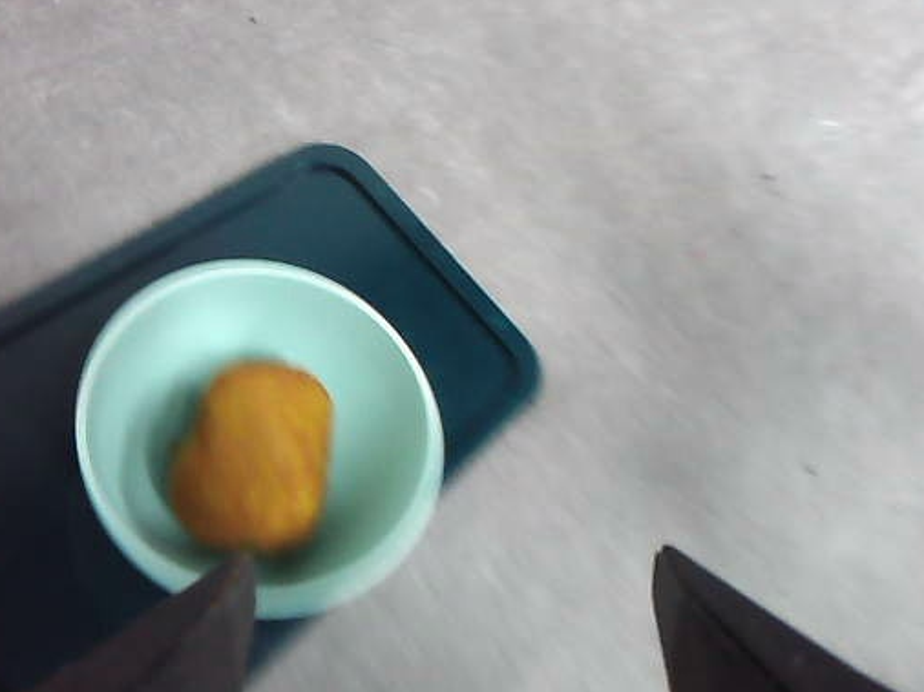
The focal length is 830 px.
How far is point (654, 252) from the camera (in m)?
0.471
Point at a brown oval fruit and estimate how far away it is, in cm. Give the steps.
Pixel: (252, 457)
Edge pixels: (176, 448), (327, 463)
Size in the image = sqrt((327 - 176)^2 + (463 - 448)^2) = 152 px
Real size ≈ 5.6 cm
Depth = focal length * real size / size in the image = 830 * 5.6 / 152 = 30.6 cm
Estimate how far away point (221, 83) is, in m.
0.403
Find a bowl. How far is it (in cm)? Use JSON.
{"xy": [154, 366], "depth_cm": 30.8}
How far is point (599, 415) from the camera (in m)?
0.411
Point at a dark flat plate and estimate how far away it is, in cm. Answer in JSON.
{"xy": [409, 285], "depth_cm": 39.6}
